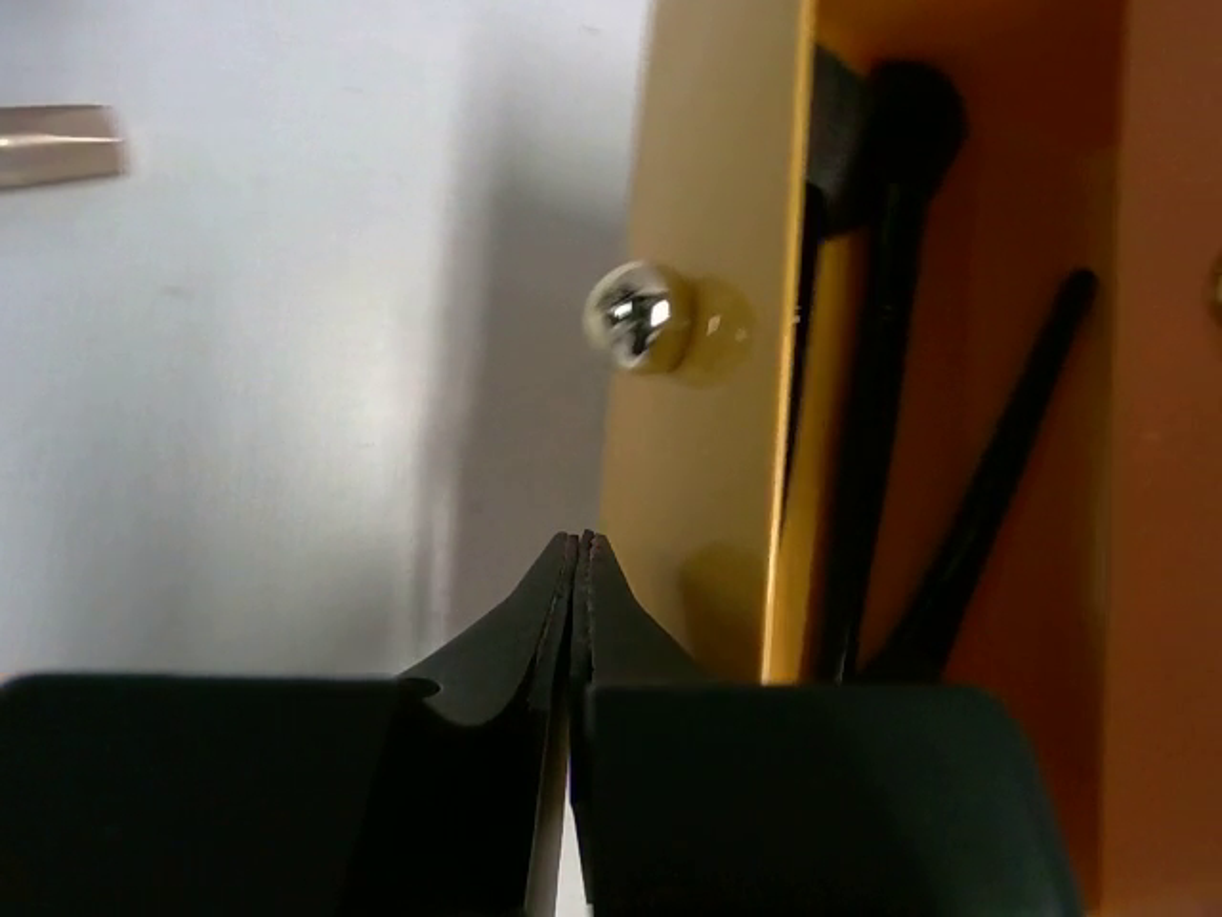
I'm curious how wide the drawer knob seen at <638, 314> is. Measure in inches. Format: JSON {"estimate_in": 0.8}
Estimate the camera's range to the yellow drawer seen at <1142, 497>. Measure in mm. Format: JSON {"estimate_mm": 133}
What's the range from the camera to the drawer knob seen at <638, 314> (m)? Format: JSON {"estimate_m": 0.143}
